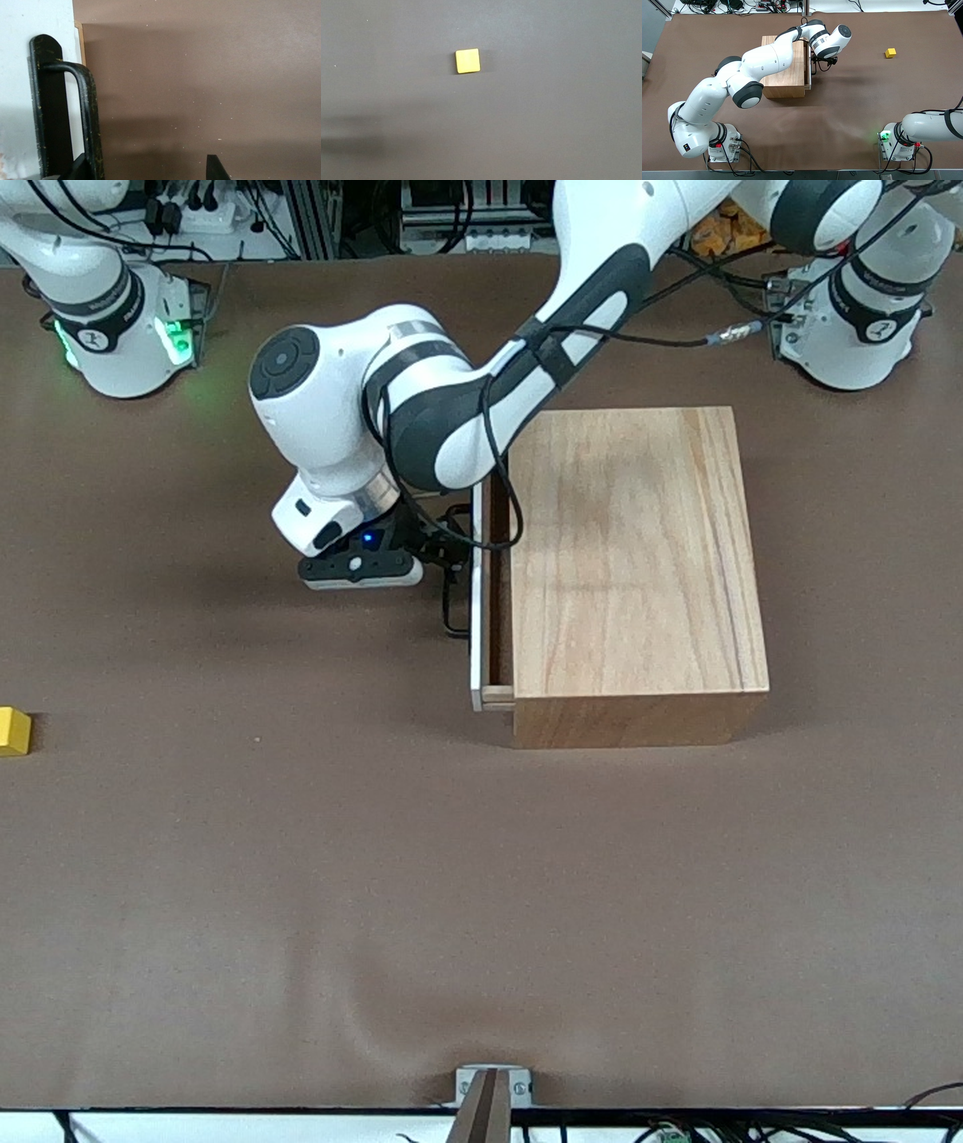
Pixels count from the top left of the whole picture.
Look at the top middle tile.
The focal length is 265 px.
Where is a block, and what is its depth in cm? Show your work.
Pixel: (467, 60)
Edges: (455, 62), (479, 60)
Size in pixels = √((479 − 455)² + (62 − 60)²) = 24 px
Actual size ≈ 5.4 cm
Distance = focal length × actual size / size in pixels = 265 × 5.4 / 24 = 59.6 cm
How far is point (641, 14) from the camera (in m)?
0.608
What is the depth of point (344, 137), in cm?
68.2
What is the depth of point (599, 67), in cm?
63.3
